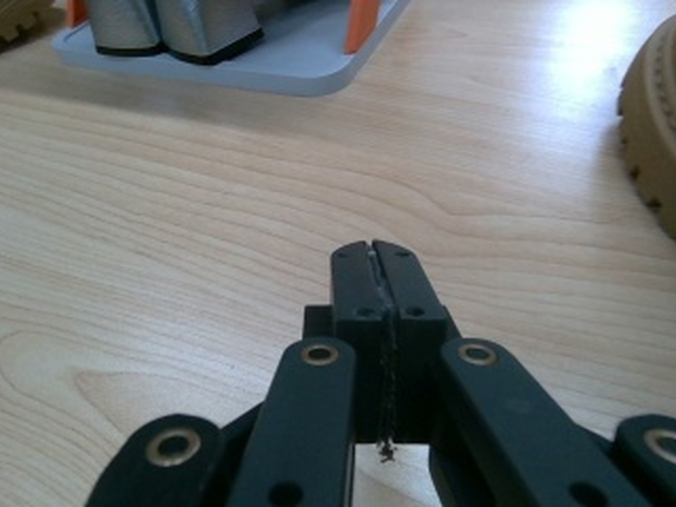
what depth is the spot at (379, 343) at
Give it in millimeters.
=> Depth: 79 mm.
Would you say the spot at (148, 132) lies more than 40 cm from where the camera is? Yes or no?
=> No
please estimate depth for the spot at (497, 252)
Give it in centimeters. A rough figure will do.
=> Roughly 18 cm.
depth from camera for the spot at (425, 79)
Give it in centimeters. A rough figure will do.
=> Roughly 27 cm from the viewpoint.
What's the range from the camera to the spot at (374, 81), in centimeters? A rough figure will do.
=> Estimated at 27 cm.
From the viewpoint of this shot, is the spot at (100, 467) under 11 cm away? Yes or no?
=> No
